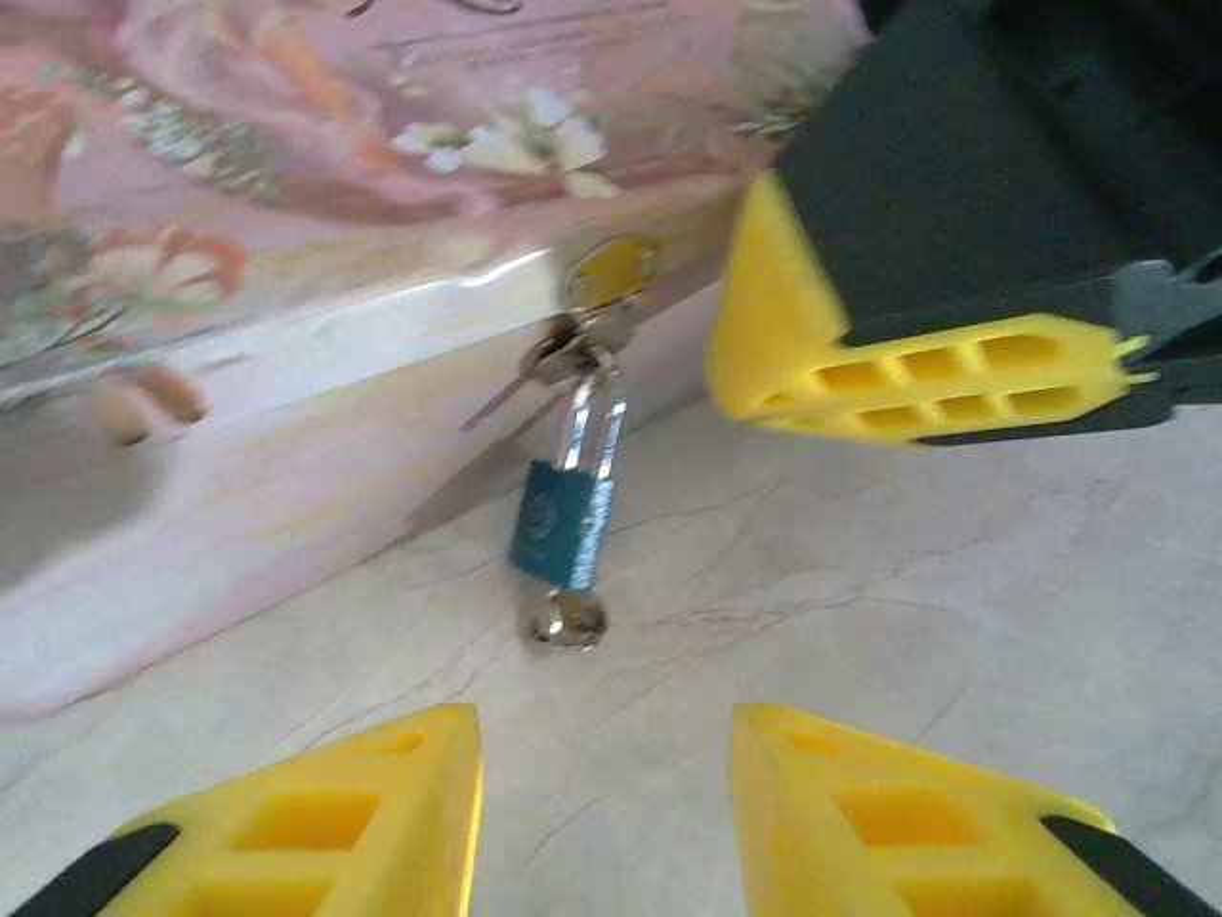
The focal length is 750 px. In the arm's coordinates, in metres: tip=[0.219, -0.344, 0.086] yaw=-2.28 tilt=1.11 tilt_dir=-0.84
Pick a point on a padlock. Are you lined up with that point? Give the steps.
Padlock: at (564, 522)
Spot straight below the gripper: (520, 842)
Offset right in the picture ≈ 0.003 m
Offset up in the picture ≈ 0.058 m
Picture right, in the arm's axes = (cos(yaw), sin(yaw)) = (cos(-2.28), sin(-2.28)) = (-0.651, -0.759)
Picture up, in the arm's axes = (-sin(yaw), cos(yaw)) = (0.759, -0.651)
Move = offset right * picture right + offset up * picture up = 0.003 * (-0.651, -0.759) + 0.058 * (0.759, -0.651) = (0.042, -0.040) m
Goal = tip + move = (0.219, -0.344) + (0.042, -0.040) = (0.261, -0.384) m
Distance to move = sqrt(0.042^2 + (-0.040)^2) = 0.058 m
Lined up (within 0.02 m)? 0.058 >= 0.02, so no
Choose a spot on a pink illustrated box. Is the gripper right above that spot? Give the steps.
Pink illustrated box: at (285, 230)
Spot straight below the gripper: (520, 842)
Offset right in the picture ≈ -0.050 m
Offset up in the picture ≈ 0.063 m
Picture right, in the arm's axes = (cos(yaw), sin(yaw)) = (cos(-2.28), sin(-2.28)) = (-0.651, -0.759)
Picture up, in the arm's axes = (-sin(yaw), cos(yaw)) = (0.759, -0.651)
Move = offset right * picture right + offset up * picture up = -0.050 * (-0.651, -0.759) + 0.063 * (0.759, -0.651) = (0.080, -0.003) m
Goal = tip + move = (0.219, -0.344) + (0.080, -0.003) = (0.299, -0.347) m
Distance to move = sqrt(0.080^2 + (-0.003)^2) = 0.080 m
Lined up (within 0.02 m)? 0.080 >= 0.02, so no
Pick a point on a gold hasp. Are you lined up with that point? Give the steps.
Gold hasp: at (611, 276)
Spot straight below the gripper: (520, 842)
Offset right in the picture ≈ 0.000 m
Offset up in the picture ≈ 0.078 m
Picture right, in the arm's axes = (cos(yaw), sin(yaw)) = (cos(-2.28), sin(-2.28)) = (-0.651, -0.759)
Picture up, in the arm's axes = (-sin(yaw), cos(yaw)) = (0.759, -0.651)
Move = offset right * picture right + offset up * picture up = 0.000 * (-0.651, -0.759) + 0.078 * (0.759, -0.651) = (0.059, -0.051) m
Goal = tip + move = (0.219, -0.344) + (0.059, -0.051) = (0.278, -0.395) m
Distance to move = sqrt(0.059^2 + (-0.051)^2) = 0.078 m
Lined up (within 0.02 m)? 0.078 >= 0.02, so no
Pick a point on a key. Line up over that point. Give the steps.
Key: at (564, 621)
Spot straight below the gripper: (520, 842)
Offset right in the picture ≈ 0.007 m
Offset up in the picture ≈ 0.046 m
Picture right, in the arm's axes = (cos(yaw), sin(yaw)) = (cos(-2.28), sin(-2.28)) = (-0.651, -0.759)
Picture up, in the arm's axes = (-sin(yaw), cos(yaw)) = (0.759, -0.651)
Move = offset right * picture right + offset up * picture up = 0.007 * (-0.651, -0.759) + 0.046 * (0.759, -0.651) = (0.030, -0.035) m
Goal = tip + move = (0.219, -0.344) + (0.030, -0.035) = (0.249, -0.379) m
Distance to move = sqrt(0.030^2 + (-0.035)^2) = 0.046 m
Lined up before the move (within 0.02 m)? 0.046 >= 0.02, so no
